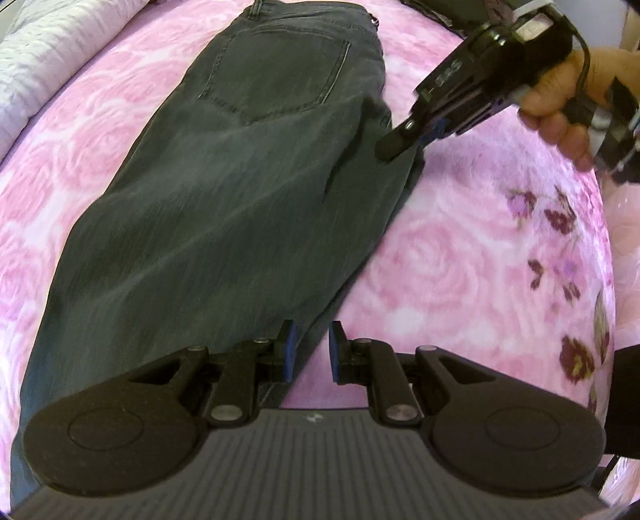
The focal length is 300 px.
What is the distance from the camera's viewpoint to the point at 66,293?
0.163 metres

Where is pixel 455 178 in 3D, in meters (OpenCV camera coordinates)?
(0.111, -0.069, 0.219)

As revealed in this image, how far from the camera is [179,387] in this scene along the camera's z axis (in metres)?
0.069

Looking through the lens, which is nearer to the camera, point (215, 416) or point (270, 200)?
point (215, 416)

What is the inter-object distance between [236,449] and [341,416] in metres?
0.025

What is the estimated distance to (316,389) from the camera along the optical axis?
169 millimetres

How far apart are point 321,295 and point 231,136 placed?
149mm

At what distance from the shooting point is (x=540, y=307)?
0.188 m

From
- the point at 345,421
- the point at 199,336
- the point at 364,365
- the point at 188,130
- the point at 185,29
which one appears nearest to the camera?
the point at 345,421

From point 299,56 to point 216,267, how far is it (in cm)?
23.0

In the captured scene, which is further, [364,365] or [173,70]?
[173,70]

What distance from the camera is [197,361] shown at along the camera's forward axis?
0.087 metres

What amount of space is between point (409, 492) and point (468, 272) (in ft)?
0.607

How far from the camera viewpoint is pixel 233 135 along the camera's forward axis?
0.225m

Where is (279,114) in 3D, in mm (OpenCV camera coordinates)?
(-34, -130, 236)

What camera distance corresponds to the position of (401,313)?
0.616ft

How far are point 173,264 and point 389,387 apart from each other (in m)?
0.155

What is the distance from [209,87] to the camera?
24.3 cm

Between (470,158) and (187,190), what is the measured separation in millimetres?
232

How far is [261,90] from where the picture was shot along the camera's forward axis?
0.244 m

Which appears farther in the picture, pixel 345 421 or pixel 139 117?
pixel 139 117

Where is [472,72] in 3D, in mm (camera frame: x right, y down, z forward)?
(91, -114, 133)

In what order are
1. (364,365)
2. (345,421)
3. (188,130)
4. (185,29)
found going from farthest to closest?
(185,29) → (188,130) → (364,365) → (345,421)
